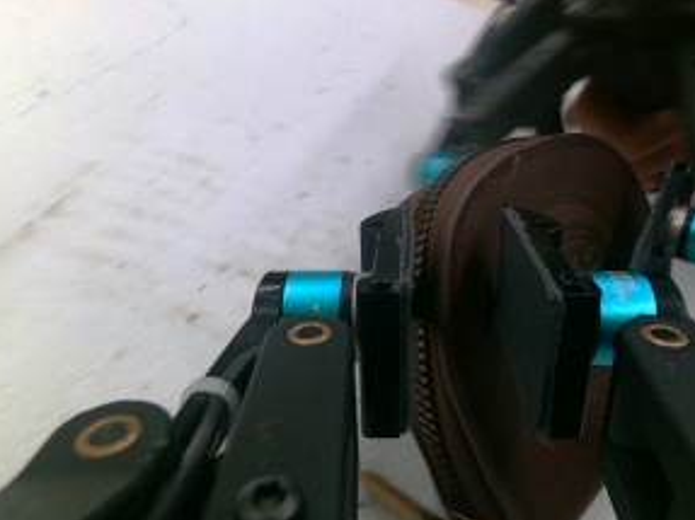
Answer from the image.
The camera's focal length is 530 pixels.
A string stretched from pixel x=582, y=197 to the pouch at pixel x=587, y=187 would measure 0.4 cm.
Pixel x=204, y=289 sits 16.4 cm from the camera.
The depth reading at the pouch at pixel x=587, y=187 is 14.1 cm.
